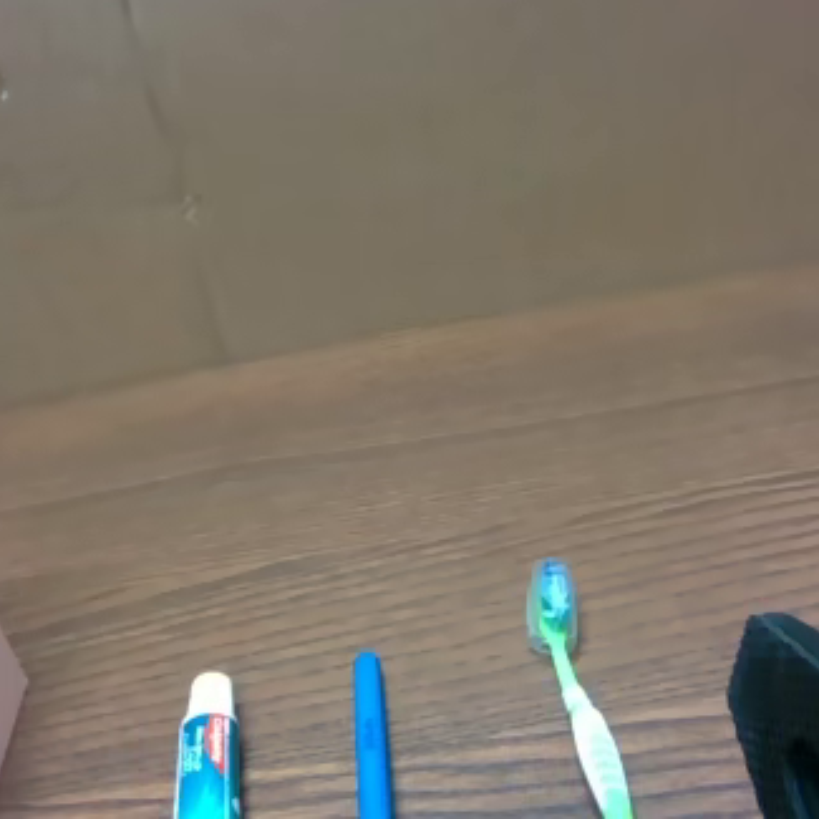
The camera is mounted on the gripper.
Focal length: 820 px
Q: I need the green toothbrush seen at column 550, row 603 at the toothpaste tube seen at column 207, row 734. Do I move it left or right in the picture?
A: left
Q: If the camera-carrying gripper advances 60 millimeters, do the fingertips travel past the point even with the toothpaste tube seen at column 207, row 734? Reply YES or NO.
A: NO
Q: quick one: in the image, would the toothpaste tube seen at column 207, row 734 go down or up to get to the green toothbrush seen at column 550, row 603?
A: up
